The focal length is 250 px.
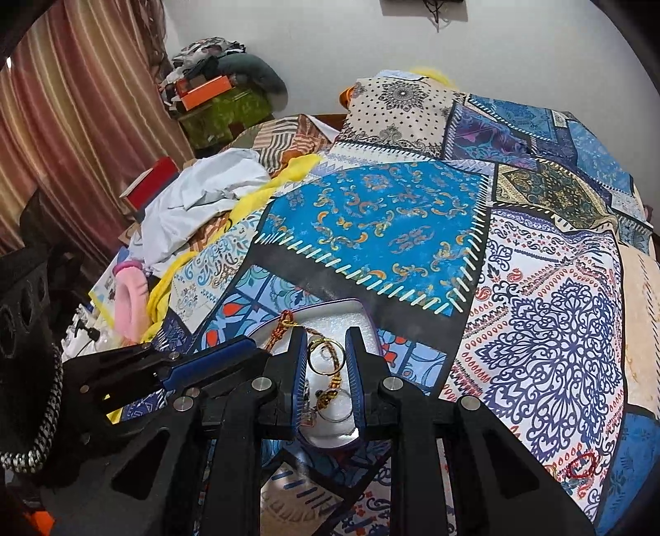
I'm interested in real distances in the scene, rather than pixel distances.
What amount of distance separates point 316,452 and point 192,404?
10.8cm

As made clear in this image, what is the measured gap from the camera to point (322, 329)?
16.8cm

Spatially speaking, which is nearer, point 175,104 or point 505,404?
point 505,404

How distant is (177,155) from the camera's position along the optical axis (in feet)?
4.51

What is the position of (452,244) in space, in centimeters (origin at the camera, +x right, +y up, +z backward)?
(11.6, 2.5, -20.4)

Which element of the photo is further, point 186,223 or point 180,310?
point 186,223

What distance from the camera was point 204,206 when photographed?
0.59 meters

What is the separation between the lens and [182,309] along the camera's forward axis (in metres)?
0.30

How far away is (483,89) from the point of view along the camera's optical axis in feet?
2.69

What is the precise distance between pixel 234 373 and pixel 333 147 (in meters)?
0.50

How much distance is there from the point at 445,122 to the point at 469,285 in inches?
16.32

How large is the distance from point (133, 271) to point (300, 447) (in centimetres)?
61.2

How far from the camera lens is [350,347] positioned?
0.347 ft

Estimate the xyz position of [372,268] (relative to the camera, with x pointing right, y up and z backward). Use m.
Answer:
(0.044, 0.004, -0.219)

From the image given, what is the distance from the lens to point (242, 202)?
0.41m

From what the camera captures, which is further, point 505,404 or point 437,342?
point 437,342

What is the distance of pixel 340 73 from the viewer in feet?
3.63

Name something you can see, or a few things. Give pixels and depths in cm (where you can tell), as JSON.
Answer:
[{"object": "gold ring", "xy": [326, 357]}, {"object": "red beaded bracelet", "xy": [582, 464]}, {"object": "purple-rimmed jewelry box", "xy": [330, 320], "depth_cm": 17.1}]
